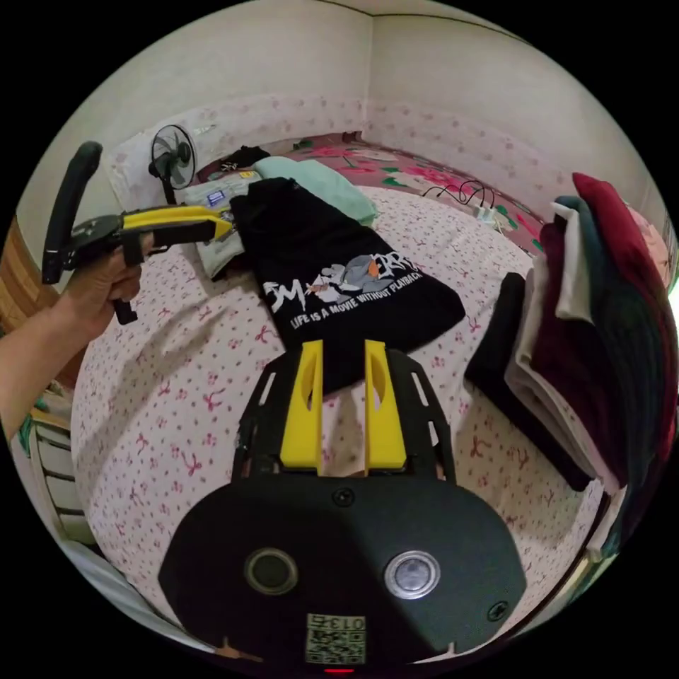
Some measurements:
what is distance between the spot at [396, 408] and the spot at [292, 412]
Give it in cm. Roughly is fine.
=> 4 centimetres
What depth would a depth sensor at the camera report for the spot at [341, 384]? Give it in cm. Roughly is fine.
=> 16 centimetres
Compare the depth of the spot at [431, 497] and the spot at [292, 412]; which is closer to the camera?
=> the spot at [431, 497]
